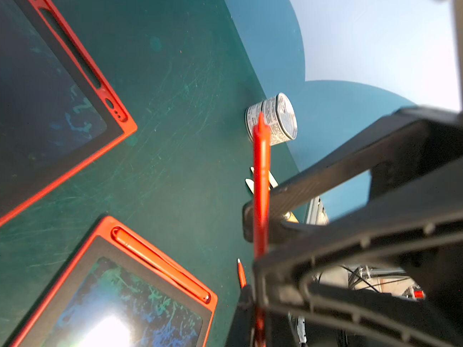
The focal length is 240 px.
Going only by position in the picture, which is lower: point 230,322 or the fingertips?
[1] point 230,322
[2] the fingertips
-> 1
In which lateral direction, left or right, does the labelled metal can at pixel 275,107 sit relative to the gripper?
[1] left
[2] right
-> 2
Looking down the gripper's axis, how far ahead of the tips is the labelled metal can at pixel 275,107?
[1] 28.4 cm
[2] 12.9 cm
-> 1
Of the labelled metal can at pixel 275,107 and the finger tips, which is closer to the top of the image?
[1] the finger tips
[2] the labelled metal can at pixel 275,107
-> 2
